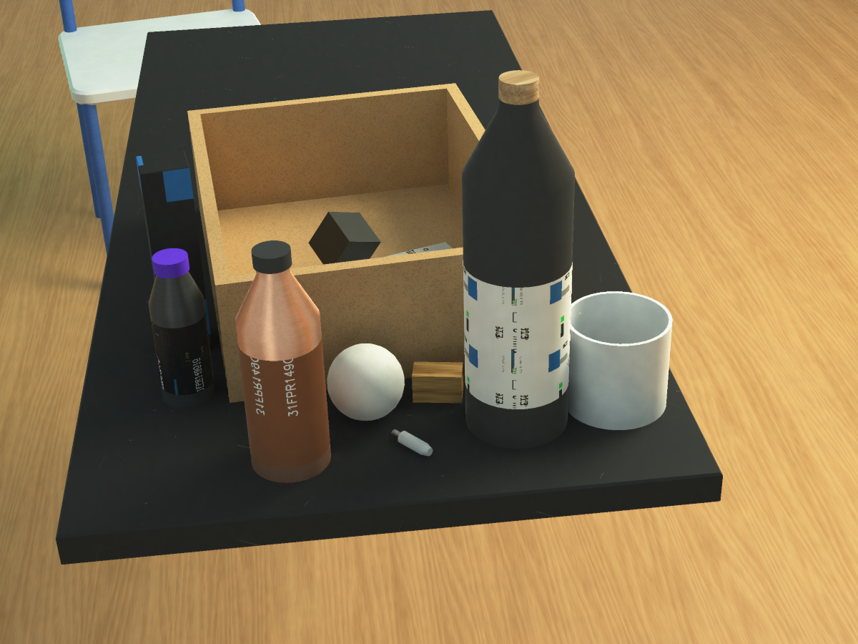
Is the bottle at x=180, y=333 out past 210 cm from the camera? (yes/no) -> No
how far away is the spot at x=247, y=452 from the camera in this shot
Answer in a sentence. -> The spot at x=247, y=452 sits about 115 cm away.
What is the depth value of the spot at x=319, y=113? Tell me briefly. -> Looks like 151 cm.
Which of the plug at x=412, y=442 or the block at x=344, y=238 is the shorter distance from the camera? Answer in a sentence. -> The plug is nearer.
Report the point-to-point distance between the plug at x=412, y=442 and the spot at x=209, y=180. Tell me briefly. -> Roughly 37 cm in a straight line.
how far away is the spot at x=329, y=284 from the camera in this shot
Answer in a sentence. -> That's 118 cm.
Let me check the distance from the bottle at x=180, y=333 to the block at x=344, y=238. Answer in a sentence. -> The distance is about 22 cm.
